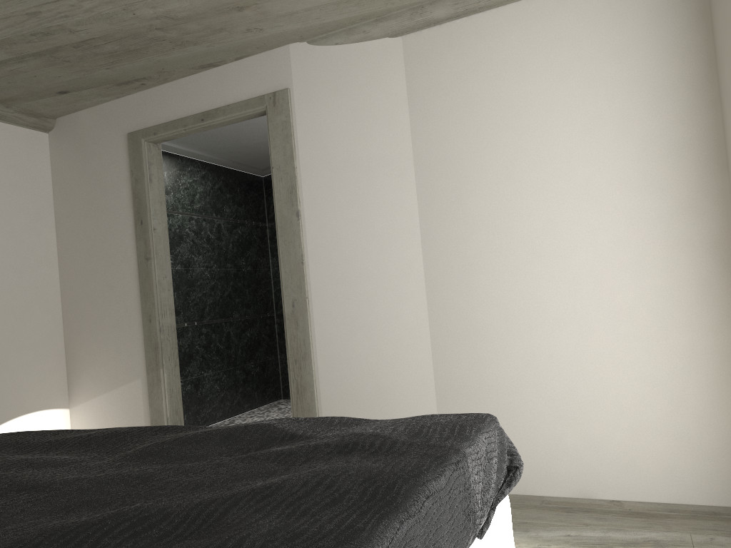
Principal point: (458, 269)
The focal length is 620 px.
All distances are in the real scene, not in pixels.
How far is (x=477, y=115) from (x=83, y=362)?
361 cm

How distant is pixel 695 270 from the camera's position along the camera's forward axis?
304 centimetres

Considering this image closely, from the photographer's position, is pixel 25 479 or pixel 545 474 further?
pixel 545 474

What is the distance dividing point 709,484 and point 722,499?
0.08 meters

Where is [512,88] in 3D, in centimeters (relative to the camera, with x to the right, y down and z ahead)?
(29, -99, 342)

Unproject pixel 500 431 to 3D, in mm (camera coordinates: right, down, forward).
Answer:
(123, 478, 1840)

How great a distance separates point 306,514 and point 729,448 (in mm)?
2474

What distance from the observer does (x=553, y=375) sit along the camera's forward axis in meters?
3.35

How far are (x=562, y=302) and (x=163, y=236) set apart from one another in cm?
299

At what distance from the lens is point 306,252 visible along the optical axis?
387 cm

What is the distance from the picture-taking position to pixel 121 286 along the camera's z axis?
4594 millimetres

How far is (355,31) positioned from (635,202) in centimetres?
195

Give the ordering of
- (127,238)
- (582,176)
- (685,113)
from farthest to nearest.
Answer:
1. (127,238)
2. (582,176)
3. (685,113)

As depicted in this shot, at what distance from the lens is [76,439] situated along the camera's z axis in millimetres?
2066

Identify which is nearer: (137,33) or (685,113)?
(685,113)

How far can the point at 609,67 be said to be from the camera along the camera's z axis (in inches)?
126

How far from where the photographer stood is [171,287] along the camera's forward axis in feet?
15.0

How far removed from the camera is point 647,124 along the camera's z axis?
312 cm

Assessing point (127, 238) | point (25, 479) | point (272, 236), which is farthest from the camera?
point (272, 236)

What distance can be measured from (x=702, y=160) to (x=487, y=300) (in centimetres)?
133

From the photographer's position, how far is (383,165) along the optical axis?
147 inches

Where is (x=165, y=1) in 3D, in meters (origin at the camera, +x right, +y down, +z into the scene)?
(-1.52, -1.39, 3.23)

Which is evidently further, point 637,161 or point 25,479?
point 637,161
